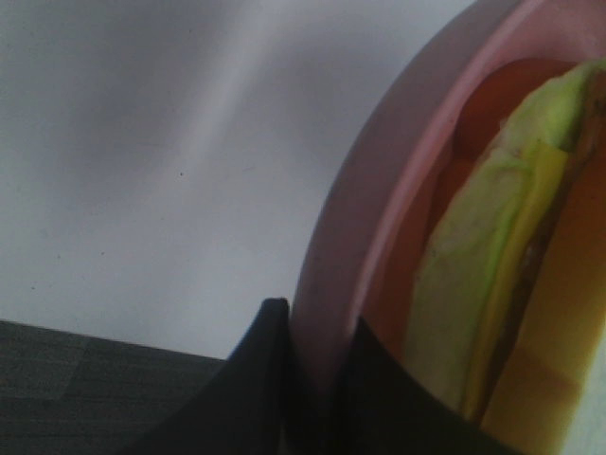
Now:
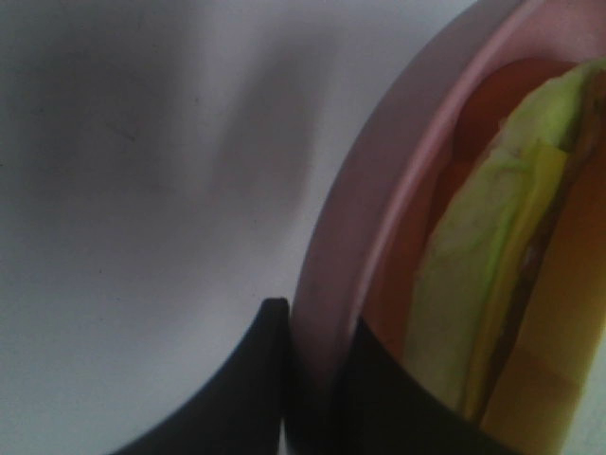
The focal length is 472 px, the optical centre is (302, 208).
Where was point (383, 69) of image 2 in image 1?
out of view
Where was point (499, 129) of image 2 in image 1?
moved
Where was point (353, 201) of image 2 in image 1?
moved
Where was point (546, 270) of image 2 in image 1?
moved
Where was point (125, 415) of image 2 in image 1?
[10, 164]
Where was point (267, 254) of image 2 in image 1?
[196, 74]
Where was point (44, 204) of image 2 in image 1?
out of view
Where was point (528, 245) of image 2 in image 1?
moved
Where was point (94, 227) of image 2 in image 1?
out of view
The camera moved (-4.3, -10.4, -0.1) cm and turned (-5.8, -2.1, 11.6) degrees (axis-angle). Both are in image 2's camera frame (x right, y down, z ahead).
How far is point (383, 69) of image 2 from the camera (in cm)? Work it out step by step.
Same point in image 1: out of view, so can't triangulate
Depth by eye ≈ 26.7 cm
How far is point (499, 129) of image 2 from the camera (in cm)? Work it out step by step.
Same point in image 1: it moved, so can't triangulate
Depth by eye ≈ 11.9 cm
